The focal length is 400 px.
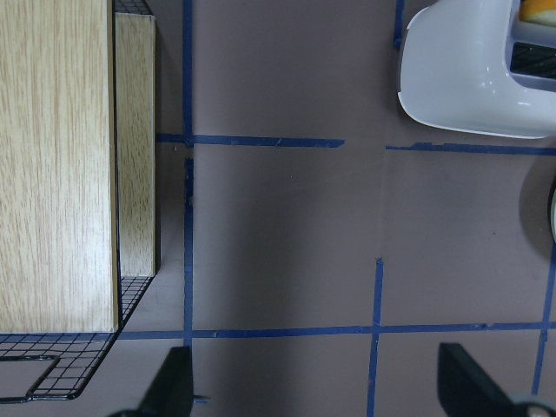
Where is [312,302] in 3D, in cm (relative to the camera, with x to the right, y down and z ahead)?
(3.9, 12.2, 51.4)

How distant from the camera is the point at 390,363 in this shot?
54.0cm

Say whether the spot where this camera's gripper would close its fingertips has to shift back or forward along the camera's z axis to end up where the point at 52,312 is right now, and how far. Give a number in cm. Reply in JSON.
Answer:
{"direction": "forward", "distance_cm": 15.5}

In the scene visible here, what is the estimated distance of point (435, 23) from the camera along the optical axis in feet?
1.247

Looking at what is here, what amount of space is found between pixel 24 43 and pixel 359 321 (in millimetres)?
457

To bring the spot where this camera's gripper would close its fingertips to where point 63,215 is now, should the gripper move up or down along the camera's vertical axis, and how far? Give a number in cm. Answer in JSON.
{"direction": "up", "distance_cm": 5.2}

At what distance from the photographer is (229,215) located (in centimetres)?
48.5

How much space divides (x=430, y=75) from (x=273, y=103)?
0.571ft

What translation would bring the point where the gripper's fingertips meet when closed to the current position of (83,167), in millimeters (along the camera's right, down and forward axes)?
(-161, -89, 142)

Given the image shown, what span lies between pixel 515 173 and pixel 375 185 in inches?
7.45

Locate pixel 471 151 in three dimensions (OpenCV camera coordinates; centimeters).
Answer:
(24.1, -7.1, 51.0)

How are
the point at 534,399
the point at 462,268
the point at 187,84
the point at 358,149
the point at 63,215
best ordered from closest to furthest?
the point at 63,215 < the point at 187,84 < the point at 358,149 < the point at 462,268 < the point at 534,399

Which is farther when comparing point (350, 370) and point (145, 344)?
point (350, 370)

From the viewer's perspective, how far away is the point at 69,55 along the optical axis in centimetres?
29.0

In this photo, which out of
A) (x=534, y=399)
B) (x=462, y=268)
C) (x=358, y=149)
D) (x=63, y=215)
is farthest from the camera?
(x=534, y=399)

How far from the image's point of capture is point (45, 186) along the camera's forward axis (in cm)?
30.1

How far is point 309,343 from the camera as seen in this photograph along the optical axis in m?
0.522

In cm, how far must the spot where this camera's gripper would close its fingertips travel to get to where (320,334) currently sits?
37.8

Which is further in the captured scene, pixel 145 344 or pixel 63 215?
pixel 145 344

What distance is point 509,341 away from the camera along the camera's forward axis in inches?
21.96

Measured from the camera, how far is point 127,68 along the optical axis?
43.7cm

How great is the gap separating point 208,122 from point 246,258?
0.553ft

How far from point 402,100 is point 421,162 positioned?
84 millimetres

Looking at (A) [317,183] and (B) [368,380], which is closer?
(A) [317,183]

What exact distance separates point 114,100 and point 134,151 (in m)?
0.149

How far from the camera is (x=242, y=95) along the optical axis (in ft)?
1.529

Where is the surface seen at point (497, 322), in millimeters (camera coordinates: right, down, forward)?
(296, 158, 551)
